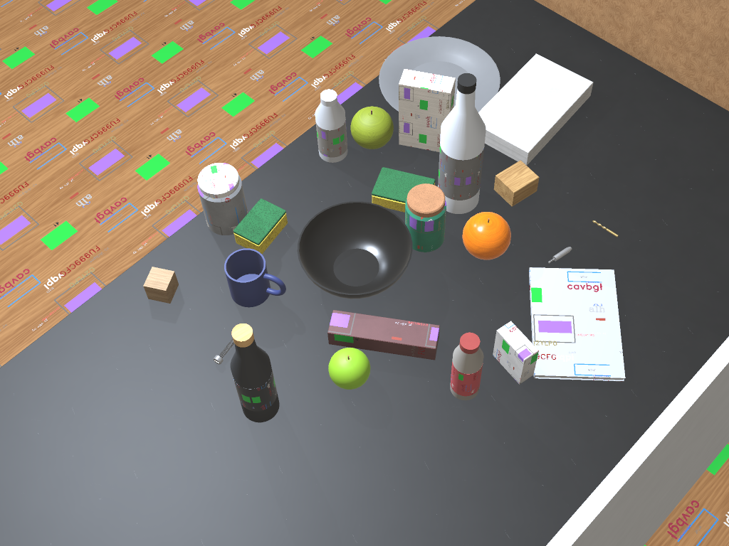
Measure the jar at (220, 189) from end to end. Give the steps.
Actual size ≈ 13.3 cm
Endpoints: (214, 164), (232, 234)
Size in the image = √((232 - 214)² + (234 - 164)²) = 72 px
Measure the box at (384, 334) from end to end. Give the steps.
Actual size ≈ 17.9 cm
Endpoints: (329, 326), (437, 342)
Size in the image = √((437 - 329)² + (342 - 326)²) = 109 px
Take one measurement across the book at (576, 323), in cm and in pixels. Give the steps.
Actual size ≈ 14.6 cm
Endpoints: (531, 326), (618, 322)
Size in the image = √((618 - 531)² + (326 - 322)²) = 87 px
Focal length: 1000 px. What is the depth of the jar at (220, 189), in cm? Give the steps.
Depth = focal length · actual size / size in the image = 1000 · 13.3 / 72 = 184.7 cm
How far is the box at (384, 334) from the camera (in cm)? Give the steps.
Depth = focal length · actual size / size in the image = 1000 · 17.9 / 109 = 164.2 cm
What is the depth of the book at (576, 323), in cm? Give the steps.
Depth = focal length · actual size / size in the image = 1000 · 14.6 / 87 = 167.8 cm
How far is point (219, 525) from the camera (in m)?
1.504
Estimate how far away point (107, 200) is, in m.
2.794
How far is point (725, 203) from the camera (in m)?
1.815
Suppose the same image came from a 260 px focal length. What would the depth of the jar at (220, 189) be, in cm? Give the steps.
Depth = focal length · actual size / size in the image = 260 · 13.3 / 72 = 48.0 cm
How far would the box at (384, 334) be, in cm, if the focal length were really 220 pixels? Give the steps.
Depth = focal length · actual size / size in the image = 220 · 17.9 / 109 = 36.1 cm
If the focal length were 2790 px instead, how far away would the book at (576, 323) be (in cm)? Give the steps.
Depth = focal length · actual size / size in the image = 2790 · 14.6 / 87 = 468.2 cm
